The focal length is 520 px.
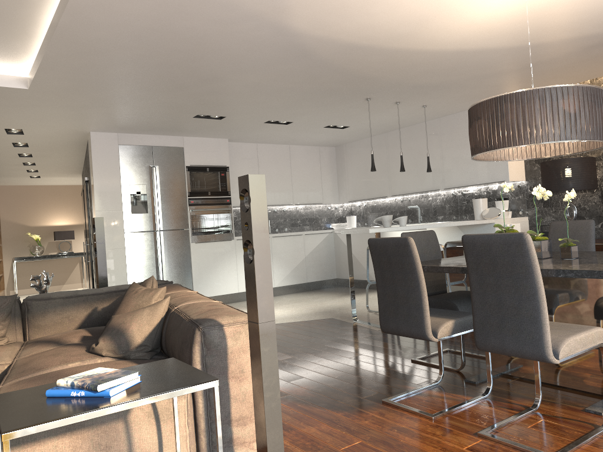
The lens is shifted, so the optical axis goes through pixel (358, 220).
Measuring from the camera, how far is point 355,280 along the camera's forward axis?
341 inches

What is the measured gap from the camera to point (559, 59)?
4.97m

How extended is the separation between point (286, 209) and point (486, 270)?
7034 millimetres

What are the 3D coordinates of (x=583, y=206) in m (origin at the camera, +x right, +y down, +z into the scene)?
(2.68, -0.17, 6.17)

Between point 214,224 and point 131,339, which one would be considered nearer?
point 131,339

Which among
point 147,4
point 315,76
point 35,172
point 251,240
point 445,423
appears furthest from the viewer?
point 35,172

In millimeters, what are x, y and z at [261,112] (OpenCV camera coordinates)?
(-1181, -1322, 6294)

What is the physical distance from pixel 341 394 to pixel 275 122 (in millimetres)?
4637

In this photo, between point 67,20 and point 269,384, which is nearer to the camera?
point 269,384

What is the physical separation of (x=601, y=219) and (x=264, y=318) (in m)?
5.12

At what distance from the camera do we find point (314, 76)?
4969 mm

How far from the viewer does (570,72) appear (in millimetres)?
5460

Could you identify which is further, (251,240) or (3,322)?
(3,322)

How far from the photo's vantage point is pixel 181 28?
362 cm

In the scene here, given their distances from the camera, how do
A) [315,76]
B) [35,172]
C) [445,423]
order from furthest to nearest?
[35,172]
[315,76]
[445,423]

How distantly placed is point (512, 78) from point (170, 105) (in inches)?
147

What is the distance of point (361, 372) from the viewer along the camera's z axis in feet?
12.0

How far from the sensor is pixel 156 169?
721cm

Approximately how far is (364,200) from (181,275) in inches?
129

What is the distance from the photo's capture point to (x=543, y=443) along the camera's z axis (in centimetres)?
234

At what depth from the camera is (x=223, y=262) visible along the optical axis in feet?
25.4

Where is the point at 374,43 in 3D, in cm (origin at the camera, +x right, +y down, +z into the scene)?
(13, -143, 419)

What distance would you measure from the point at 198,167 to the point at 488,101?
557cm
